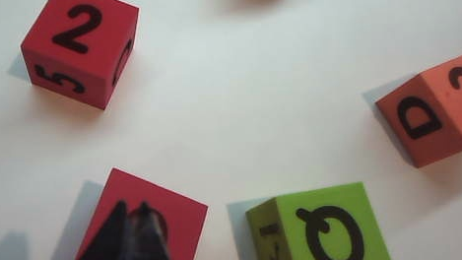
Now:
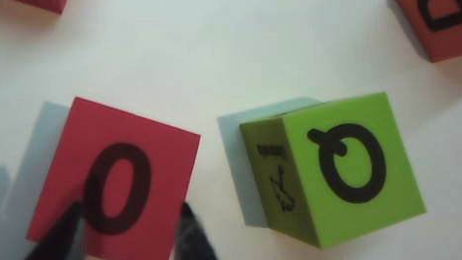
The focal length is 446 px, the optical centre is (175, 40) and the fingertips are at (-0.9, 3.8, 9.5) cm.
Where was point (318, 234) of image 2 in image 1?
out of view
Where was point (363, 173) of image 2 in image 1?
[344, 250]
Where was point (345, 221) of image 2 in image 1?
out of view
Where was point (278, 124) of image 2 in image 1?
[272, 203]
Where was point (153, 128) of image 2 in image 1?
[170, 198]
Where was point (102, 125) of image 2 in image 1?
[132, 193]
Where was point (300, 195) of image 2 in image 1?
out of view
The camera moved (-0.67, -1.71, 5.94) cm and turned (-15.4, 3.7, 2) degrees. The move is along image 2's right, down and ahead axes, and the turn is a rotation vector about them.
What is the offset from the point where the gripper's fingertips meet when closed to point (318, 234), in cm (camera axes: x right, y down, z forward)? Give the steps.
Match in image 1: out of view, so can't triangulate
Estimated depth ≈ 17.1 cm
Right of the camera = (x − centre x) × depth / focal length = (318 − 175) × 17.1 / 446 = 5.5 cm
Down from the camera = (y − centre y) × depth / focal length = (234 − 40) × 17.1 / 446 = 7.4 cm
From the fingertips = (right, down, depth) − fingertips = (5.5, 7.4, 17.1) − (-0.9, 3.8, 9.5) = (6.4, 3.6, 7.6) cm
Between the fingers? no
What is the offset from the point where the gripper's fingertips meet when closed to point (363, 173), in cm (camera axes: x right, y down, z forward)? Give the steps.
Match in image 1: (344, 250)
Lens distortion: small
Corrected for the turn = (344, 250) rotated by (15.4, -3.7, -2) degrees = (304, 110)
Shift in y = 110 − 173 = -63 px
Pixels from centre = 110 − 40 = 70 px
Depth = (focal length × move down − pixels from centre × move ahead) / shift = (446 × (-1.71) − 70 × 5.94) / (-63) = (-762.66 − 415.8) / (-63) = -1178.46 / (-63) = 18.7 cm
Right of the camera = (x − centre x) × depth / focal length = (363 − 175) × 18.7 / 446 = 7.9 cm
Down from the camera = (y − centre y) × depth / focal length = (173 − 40) × 18.7 / 446 = 5.6 cm
From the fingertips = (right, down, depth) − fingertips = (7.9, 5.6, 18.7) − (-0.9, 3.8, 9.5) = (8.8, 1.8, 9.2) cm
Between the fingers? no
